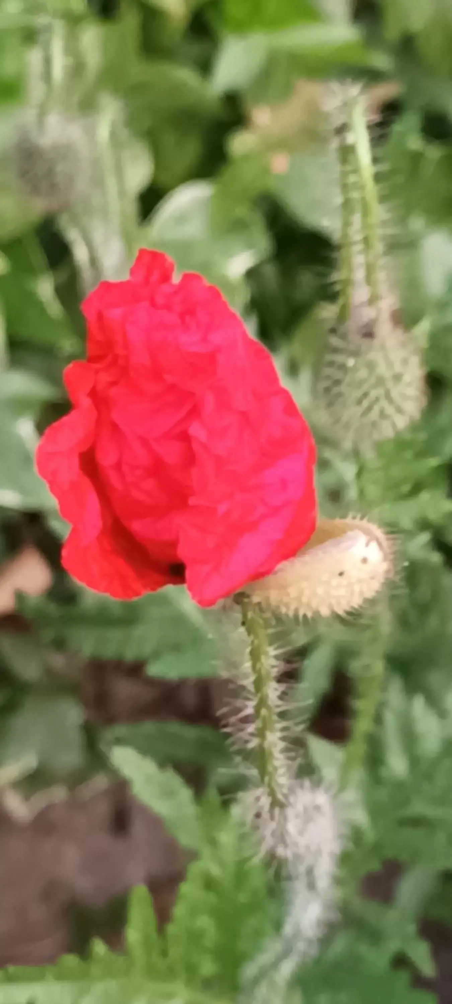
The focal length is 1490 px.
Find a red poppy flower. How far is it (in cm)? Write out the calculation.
Location: (176, 444)
Edges: (146, 251), (200, 603)
Size in pixels = √((200 - 146)² + (603 - 251)²) = 356 px
True size ≈ 4.4 cm
Distance from the camera = focal length × true size / size in pixels = 1490 × 4.4 / 356 = 18.4 cm
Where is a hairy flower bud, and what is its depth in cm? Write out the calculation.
Location: (371, 374)
Edges: (365, 286), (365, 449)
Size in pixels = 449 - 286 = 163 px
True size ≈ 2.7 cm
Distance from the camera = focal length × true size / size in pixels = 1490 × 2.7 / 163 = 24.7 cm
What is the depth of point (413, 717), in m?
0.288
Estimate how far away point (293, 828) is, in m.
0.231
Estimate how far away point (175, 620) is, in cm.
32.2
